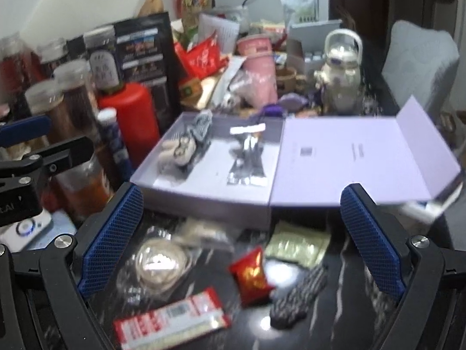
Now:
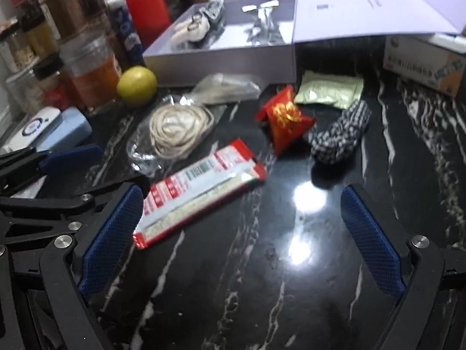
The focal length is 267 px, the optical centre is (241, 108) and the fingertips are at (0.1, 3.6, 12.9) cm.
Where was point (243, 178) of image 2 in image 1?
[212, 325]
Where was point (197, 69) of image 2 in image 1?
[180, 205]
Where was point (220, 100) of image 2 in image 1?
[199, 244]
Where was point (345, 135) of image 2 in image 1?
[299, 303]
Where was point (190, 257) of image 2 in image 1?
out of view
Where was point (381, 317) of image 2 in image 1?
out of view
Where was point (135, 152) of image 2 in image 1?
[124, 285]
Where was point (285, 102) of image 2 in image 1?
[254, 267]
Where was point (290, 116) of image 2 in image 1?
[255, 282]
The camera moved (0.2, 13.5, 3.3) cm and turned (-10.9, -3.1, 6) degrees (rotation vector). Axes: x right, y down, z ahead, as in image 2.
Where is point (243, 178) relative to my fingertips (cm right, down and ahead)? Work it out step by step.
Same point in image 1: (212, 325)
Lens distortion: too large to triangulate
Depth by eye ≈ 23.5 cm
Right of the camera ≈ 0.1 cm
Down from the camera ≈ 6.3 cm
Offset = (right, down, depth) - fingertips = (0.1, 6.3, 23.5) - (0.1, 3.6, 12.9) = (0.0, 2.7, 10.6) cm
Between the fingers? no
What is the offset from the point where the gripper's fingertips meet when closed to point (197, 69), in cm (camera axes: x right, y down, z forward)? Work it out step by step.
Same point in image 1: (180, 205)
Lens distortion: too large to triangulate
Depth by eye ≈ 37.0 cm
Right of the camera ≈ -6.3 cm
Down from the camera ≈ -5.6 cm
Offset = (right, down, depth) - fingertips = (-6.3, -5.6, 37.0) - (0.1, 3.6, 12.9) = (-6.4, -9.2, 24.1) cm
Between the fingers? no
